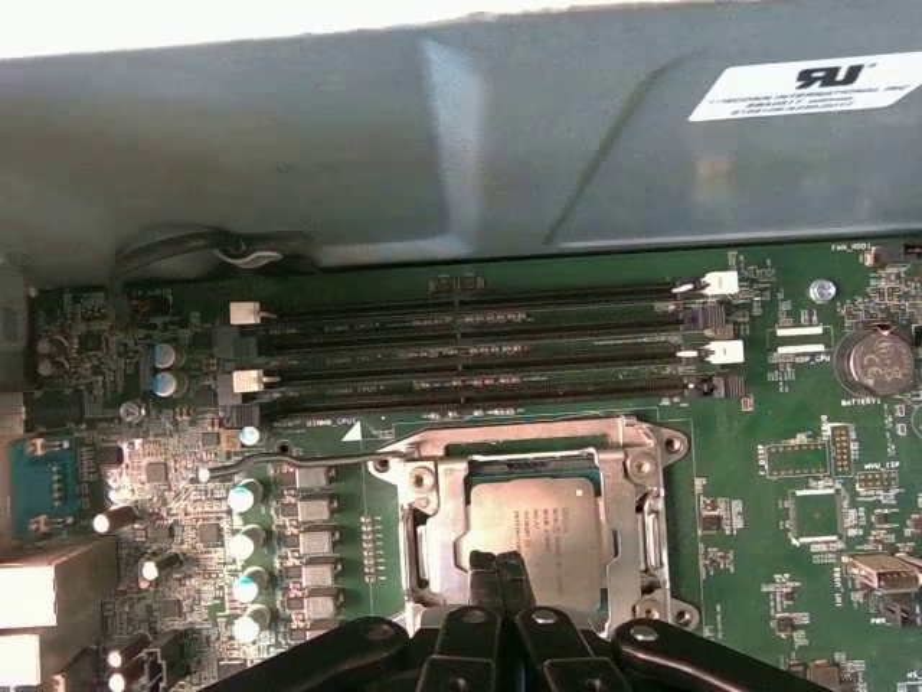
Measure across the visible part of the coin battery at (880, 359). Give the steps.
Actual size ≈ 2.0 cm
Edges: (880, 332), (880, 395)
Apparent size = 395 − 332 = 63 px
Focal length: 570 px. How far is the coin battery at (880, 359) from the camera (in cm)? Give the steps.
Distance from the camera = focal length × actual size ÷ apparent size = 570 × 2.0 ÷ 63 = 18.1 cm
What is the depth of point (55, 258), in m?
0.15
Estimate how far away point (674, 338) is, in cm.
18.1
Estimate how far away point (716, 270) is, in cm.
18.5
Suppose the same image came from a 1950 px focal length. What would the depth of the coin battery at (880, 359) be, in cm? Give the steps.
Distance from the camera = focal length × actual size ÷ apparent size = 1950 × 2.0 ÷ 63 = 61.9 cm
